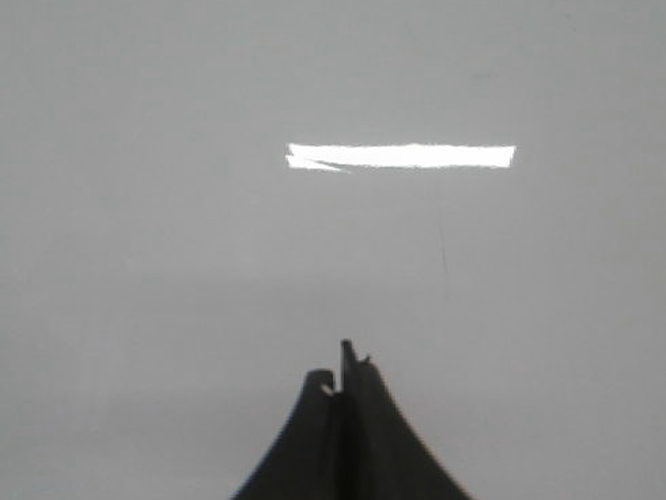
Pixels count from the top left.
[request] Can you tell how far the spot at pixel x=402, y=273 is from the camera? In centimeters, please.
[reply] 35.4
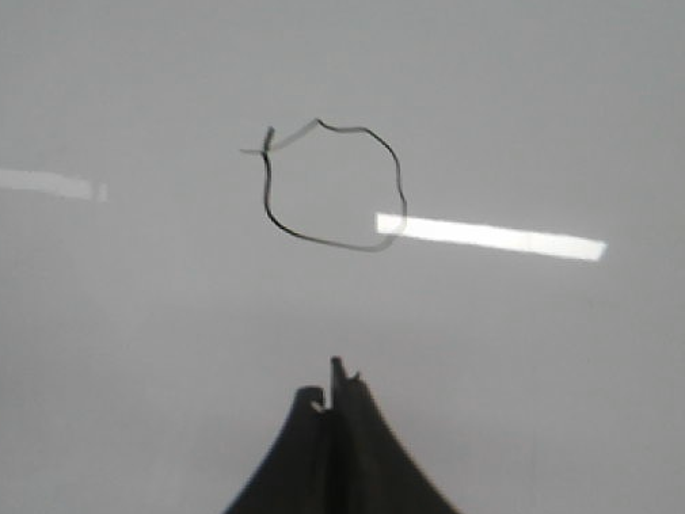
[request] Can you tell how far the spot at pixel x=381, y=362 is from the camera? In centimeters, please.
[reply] 37.9
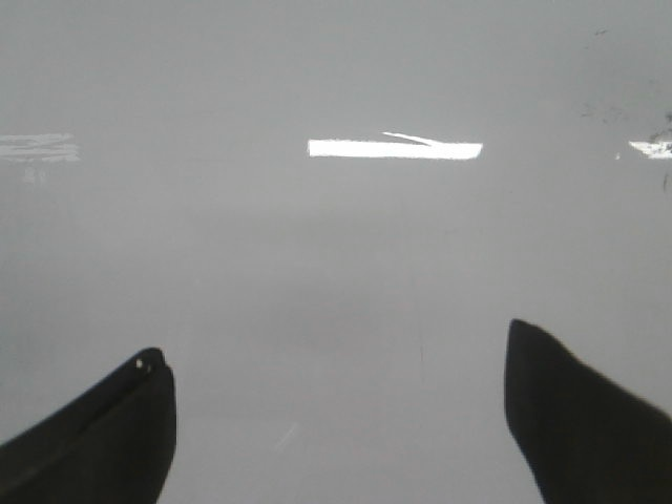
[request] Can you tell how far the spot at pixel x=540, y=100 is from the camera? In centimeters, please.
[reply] 38.6
